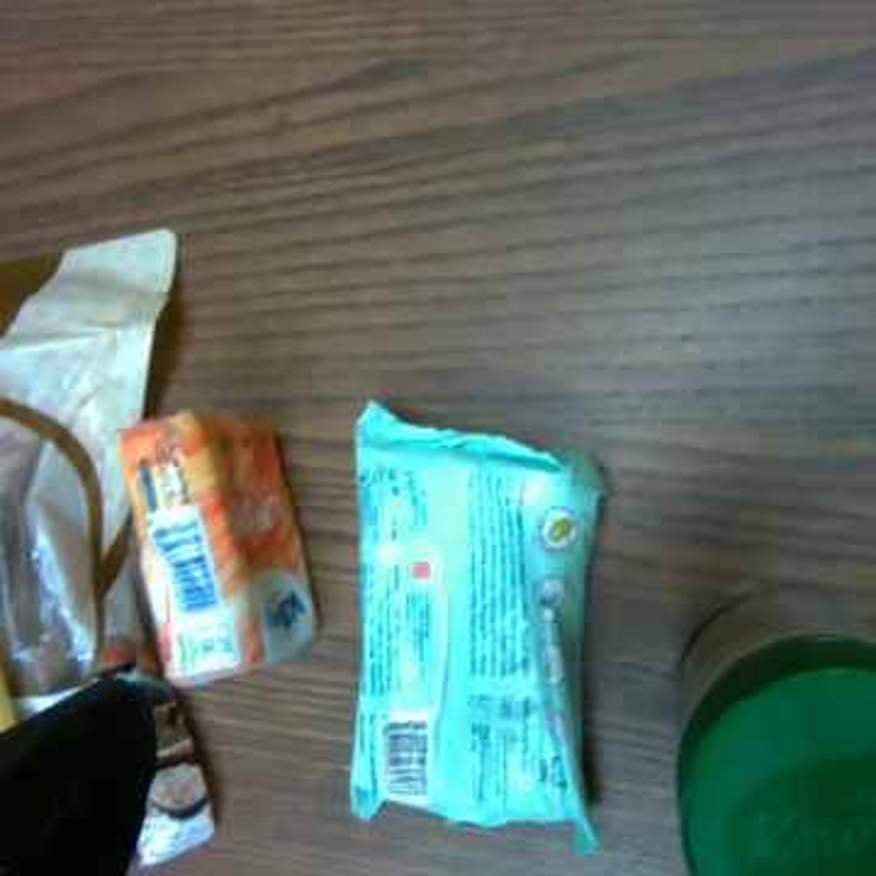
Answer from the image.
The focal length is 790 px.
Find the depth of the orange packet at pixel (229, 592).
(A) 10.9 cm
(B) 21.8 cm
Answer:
B
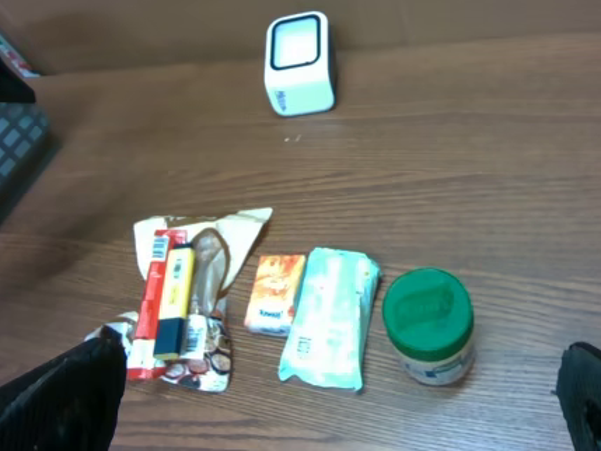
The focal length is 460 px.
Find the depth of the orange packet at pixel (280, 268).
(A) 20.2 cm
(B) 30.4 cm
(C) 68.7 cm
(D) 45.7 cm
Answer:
D
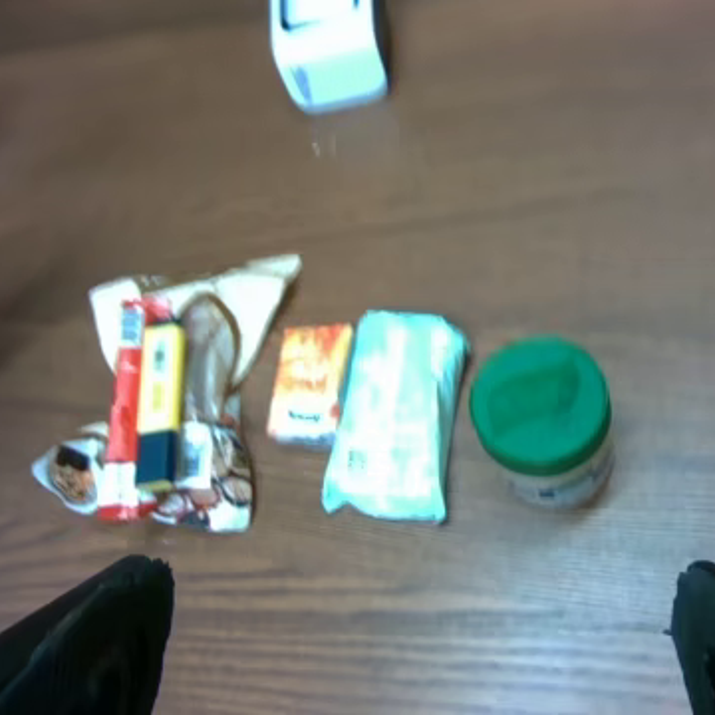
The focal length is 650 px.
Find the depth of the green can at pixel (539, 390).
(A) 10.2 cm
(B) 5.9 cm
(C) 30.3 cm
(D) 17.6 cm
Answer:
C
